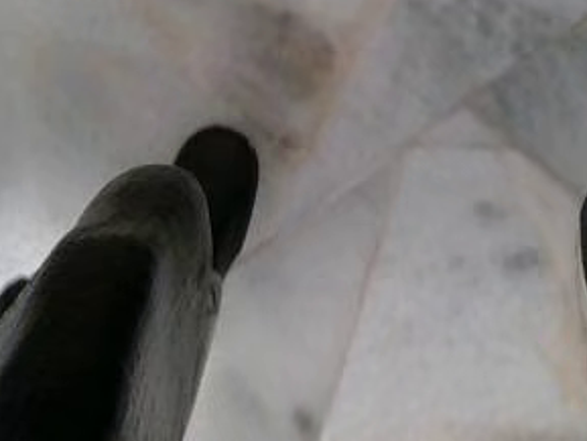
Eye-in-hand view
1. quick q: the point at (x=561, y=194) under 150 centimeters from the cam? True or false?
True
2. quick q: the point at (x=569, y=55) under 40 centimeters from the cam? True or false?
False
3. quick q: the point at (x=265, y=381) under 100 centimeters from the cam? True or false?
True
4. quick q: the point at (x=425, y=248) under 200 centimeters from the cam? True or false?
True
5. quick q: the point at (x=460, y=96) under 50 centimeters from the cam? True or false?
False
